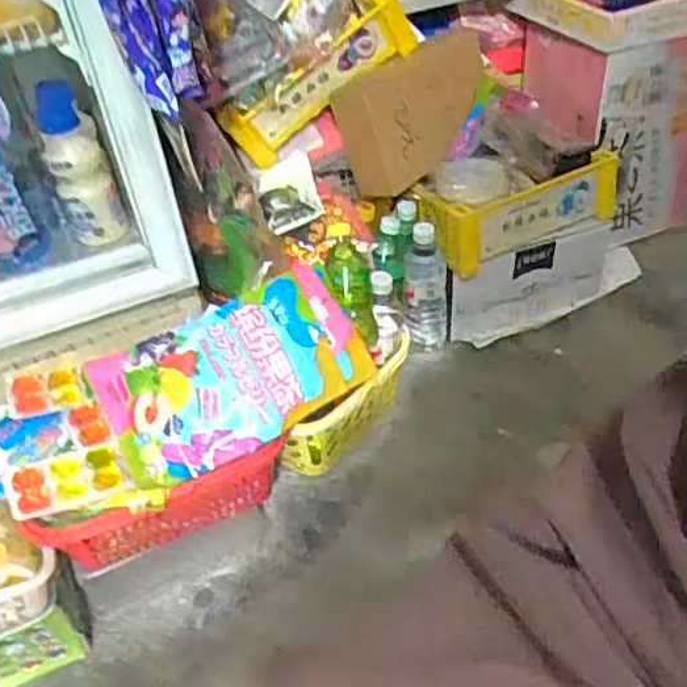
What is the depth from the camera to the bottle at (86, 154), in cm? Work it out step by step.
Edge pixels: (46, 79), (106, 247)
True size across the view: about 19.9 cm
Apparent size = sqrt((106 - 46)^2 + (247 - 79)^2) = 178 px
Focal length: about 770 px
Depth = focal length * true size / apparent size = 770 * 19.9 / 178 = 86.1 cm
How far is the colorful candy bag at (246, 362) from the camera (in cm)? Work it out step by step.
Edge pixels: (113, 433), (351, 323)
True size across the view: about 28.4 cm
Apparent size = sqrt((351 - 113)^2 + (433 - 323)^2) = 262 px
Depth = focal length * true size / apparent size = 770 * 28.4 / 262 = 83.5 cm
